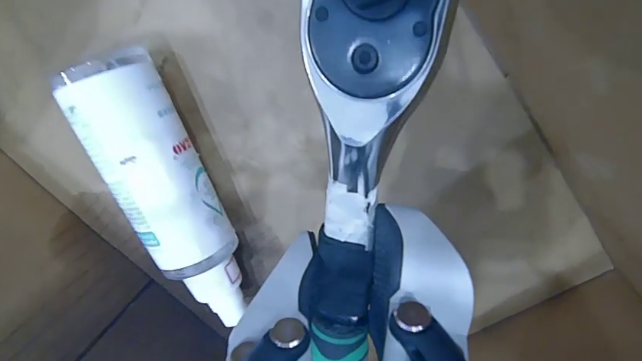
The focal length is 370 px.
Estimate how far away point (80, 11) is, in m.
0.15
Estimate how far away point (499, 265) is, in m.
0.19
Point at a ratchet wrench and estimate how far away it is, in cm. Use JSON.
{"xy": [375, 18], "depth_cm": 7.7}
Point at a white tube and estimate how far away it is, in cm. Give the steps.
Pixel: (139, 165)
Opposite edges: (121, 211), (206, 169)
Size in the image = √((206 − 121)² + (211 − 169)²) = 95 px
Real size ≈ 3.9 cm
Distance from the camera = focal length × real size ÷ size in the image = 370 × 3.9 ÷ 95 = 15.2 cm
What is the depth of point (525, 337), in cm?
19.4
